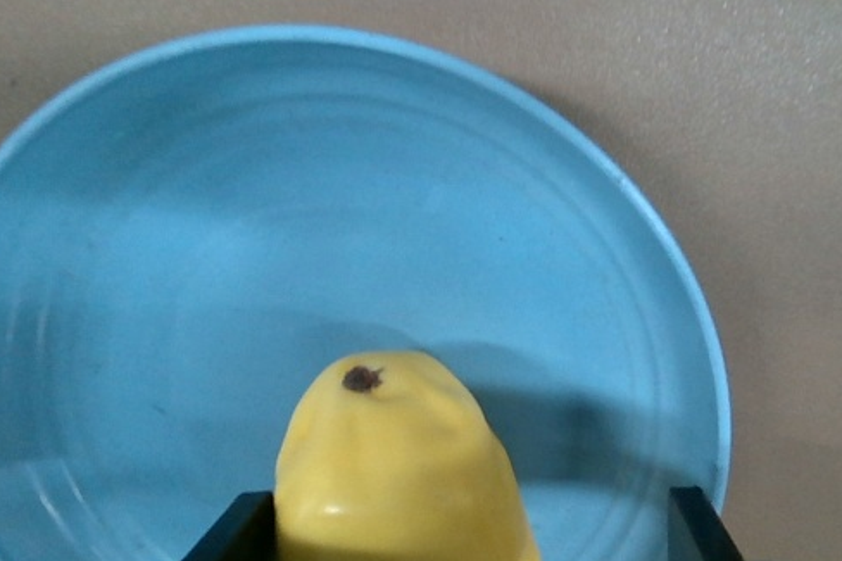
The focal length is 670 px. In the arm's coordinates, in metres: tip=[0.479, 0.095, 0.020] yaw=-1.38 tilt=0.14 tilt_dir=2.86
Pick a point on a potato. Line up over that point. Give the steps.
Potato: pixel (404, 523)
Spot straight below the gripper: (476, 520)
Offset right in the image ≈ -0.011 m
Offset up in the image ≈ 0.019 m
Image right, in the arm's axes = (cos(yaw), sin(yaw)) = (cos(-1.38), sin(-1.38)) = (0.190, -0.982)
Image up, in the arm's axes = (-sin(yaw), cos(yaw)) = (0.982, 0.190)
Move = offset right * image right + offset up * image up = -0.011 * (0.190, -0.982) + 0.019 * (0.982, 0.190) = (0.017, 0.014) m
Goal = tip + move = (0.479, 0.095) + (0.017, 0.014) = (0.496, 0.109) m
Length of the move = sqrt(0.017^2 + 0.014^2) = 0.022 m
Lined up before moving (within 0.02 m)? 0.022 >= 0.02, so no
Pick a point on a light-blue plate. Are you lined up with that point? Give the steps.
Light-blue plate: pixel (311, 206)
Spot straight below the gripper: (476, 520)
Offset right in the image ≈ -0.043 m
Offset up in the image ≈ 0.074 m
Image right, in the arm's axes = (cos(yaw), sin(yaw)) = (cos(-1.38), sin(-1.38)) = (0.190, -0.982)
Image up, in the arm's axes = (-sin(yaw), cos(yaw)) = (0.982, 0.190)
Move = offset right * image right + offset up * image up = -0.043 * (0.190, -0.982) + 0.074 * (0.982, 0.190) = (0.064, 0.056) m
Goal = tip + move = (0.479, 0.095) + (0.064, 0.056) = (0.543, 0.151) m
Length of the move = sqrt(0.064^2 + 0.056^2) = 0.085 m
Lined up (within 0.02 m)? 0.085 >= 0.02, so no
